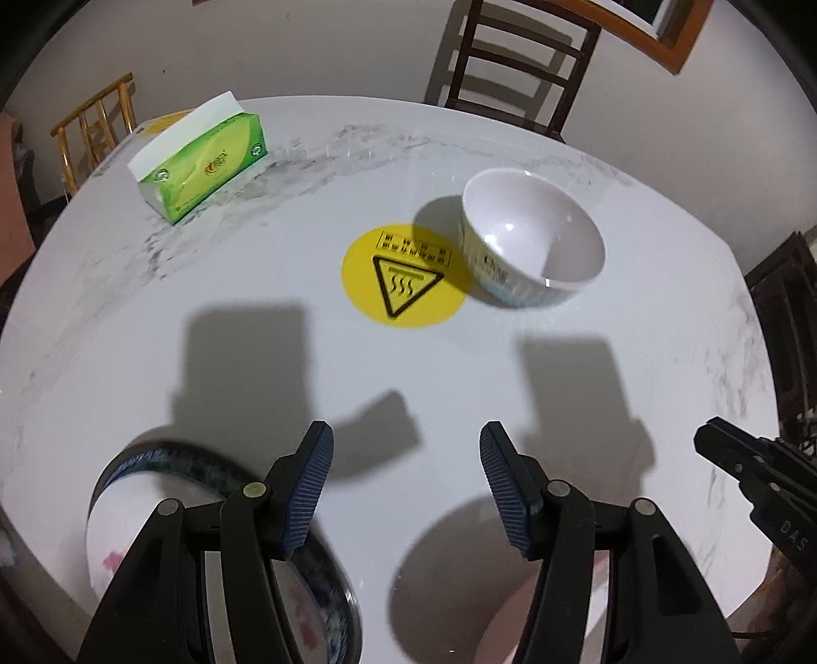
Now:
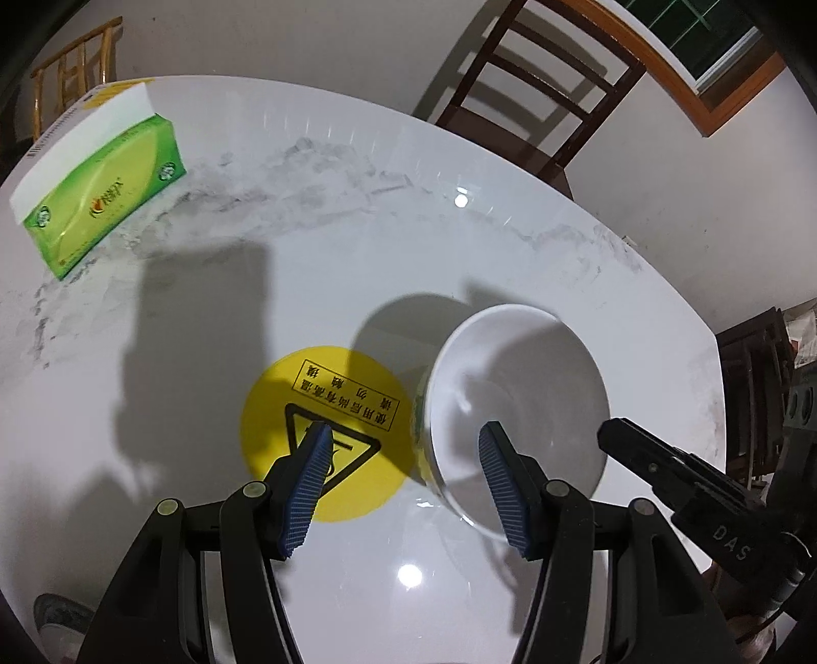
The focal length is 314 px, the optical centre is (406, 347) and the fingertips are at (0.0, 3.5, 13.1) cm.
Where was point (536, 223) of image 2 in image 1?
[530, 155]
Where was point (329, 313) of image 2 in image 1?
[393, 208]
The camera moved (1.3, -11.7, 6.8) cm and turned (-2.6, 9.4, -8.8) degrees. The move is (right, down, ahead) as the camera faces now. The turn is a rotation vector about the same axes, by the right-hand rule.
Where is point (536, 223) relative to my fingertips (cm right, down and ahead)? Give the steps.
In image 1: (530, 155)
Lens distortion: too large to triangulate
Depth by eye ≈ 27.7 cm
Right of the camera ≈ 13.0 cm
Down from the camera ≈ -12.4 cm
Offset = (right, down, depth) − fingertips = (13.0, -12.4, 27.7) − (0.0, 3.5, 13.1) = (13.0, -15.9, 14.6) cm
Would the fingertips close on that exact spot? no
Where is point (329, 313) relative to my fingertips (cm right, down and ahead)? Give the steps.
In image 1: (393, 208)
Lens distortion: too large to triangulate
Depth by eye ≈ 18.1 cm
Right of the camera ≈ -4.6 cm
Down from the camera ≈ -2.0 cm
Offset = (right, down, depth) − fingertips = (-4.6, -2.0, 18.1) − (0.0, 3.5, 13.1) = (-4.6, -5.5, 5.0) cm
Would the fingertips close on that exact spot? no
